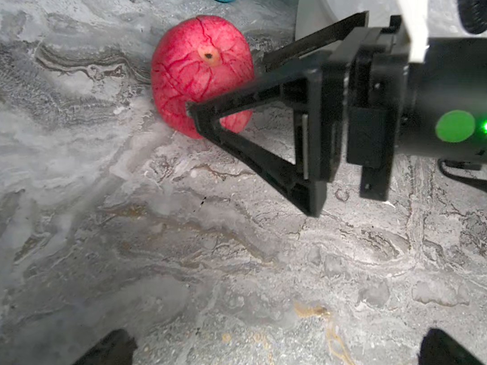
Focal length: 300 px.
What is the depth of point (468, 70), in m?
0.13
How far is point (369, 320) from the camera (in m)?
0.23
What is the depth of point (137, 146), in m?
0.20
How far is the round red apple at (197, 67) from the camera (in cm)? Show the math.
Physical size ≈ 6.9 cm
Edges: (159, 112), (234, 26)
Apparent size = √((234 − 159)² + (112 − 26)²) = 114 px
Depth = focal length × physical size / apparent size = 300 × 6.9 / 114 = 18.2 cm
